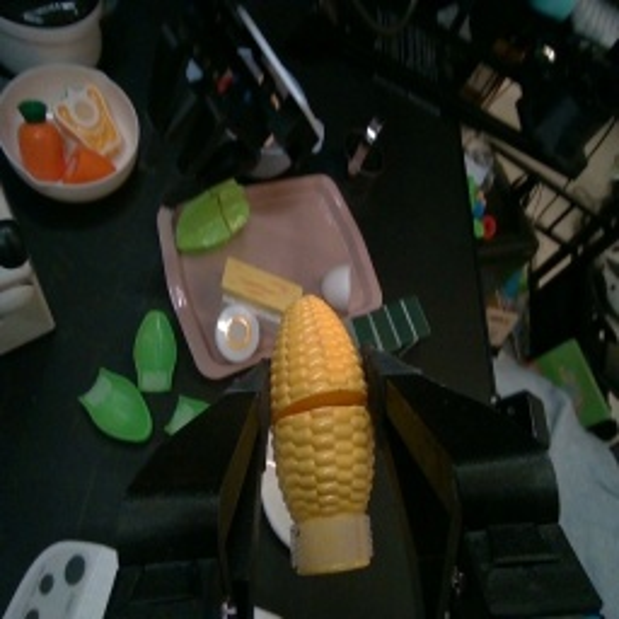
Question: What's the camera depth reading for pixel (356, 76)?
Answer: Approx. 511 mm.

Question: What's the range from the camera to pixel (405, 327)?
Answer: Approx. 366 mm.

Question: need distance the pinkish board located at (296, 230) to pixel (356, 194)
Answer: Approx. 90 mm.

